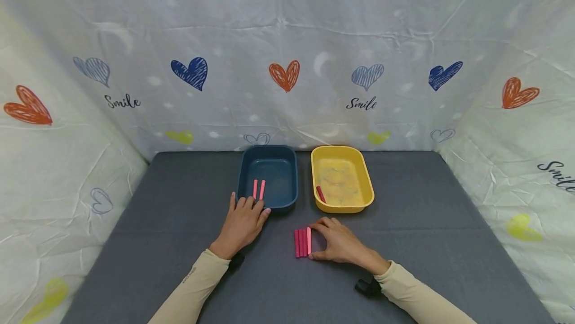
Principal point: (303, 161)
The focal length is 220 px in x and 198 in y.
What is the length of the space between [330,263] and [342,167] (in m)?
0.336

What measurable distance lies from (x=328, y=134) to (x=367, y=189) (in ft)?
0.729

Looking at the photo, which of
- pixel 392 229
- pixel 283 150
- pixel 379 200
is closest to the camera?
pixel 392 229

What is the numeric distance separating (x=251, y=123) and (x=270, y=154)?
5.74 inches

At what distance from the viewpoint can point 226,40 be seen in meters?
0.441

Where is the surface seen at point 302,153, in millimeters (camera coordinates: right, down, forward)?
(-2, -32, 752)

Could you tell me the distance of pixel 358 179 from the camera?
0.703 metres

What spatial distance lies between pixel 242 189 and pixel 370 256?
0.384m

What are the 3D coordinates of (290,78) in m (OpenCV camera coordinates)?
(-0.029, -0.219, 0.527)

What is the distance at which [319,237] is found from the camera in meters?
0.571

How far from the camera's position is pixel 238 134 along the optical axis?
0.663m

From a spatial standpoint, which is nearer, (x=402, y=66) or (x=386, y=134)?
(x=402, y=66)

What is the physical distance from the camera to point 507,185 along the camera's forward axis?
576 mm

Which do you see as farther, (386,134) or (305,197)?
(386,134)

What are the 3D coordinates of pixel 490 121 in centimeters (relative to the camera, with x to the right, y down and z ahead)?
(51.0, -12.3, 60.0)

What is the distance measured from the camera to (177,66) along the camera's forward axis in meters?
0.479

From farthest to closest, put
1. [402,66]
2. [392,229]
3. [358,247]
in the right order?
[392,229] > [402,66] > [358,247]

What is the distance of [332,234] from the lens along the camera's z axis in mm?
507

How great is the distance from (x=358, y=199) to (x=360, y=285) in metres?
0.249

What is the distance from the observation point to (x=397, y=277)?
0.430 meters

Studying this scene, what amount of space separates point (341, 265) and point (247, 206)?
27.1cm

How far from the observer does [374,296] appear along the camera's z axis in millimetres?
470
